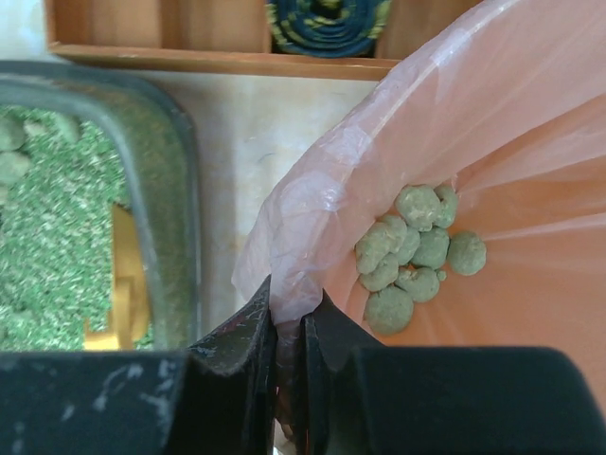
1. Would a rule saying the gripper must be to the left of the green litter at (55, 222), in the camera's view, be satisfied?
no
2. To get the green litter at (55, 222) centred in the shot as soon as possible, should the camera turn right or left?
left
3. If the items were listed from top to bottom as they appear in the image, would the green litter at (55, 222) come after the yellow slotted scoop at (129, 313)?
no
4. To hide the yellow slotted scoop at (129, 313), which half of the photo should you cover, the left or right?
left
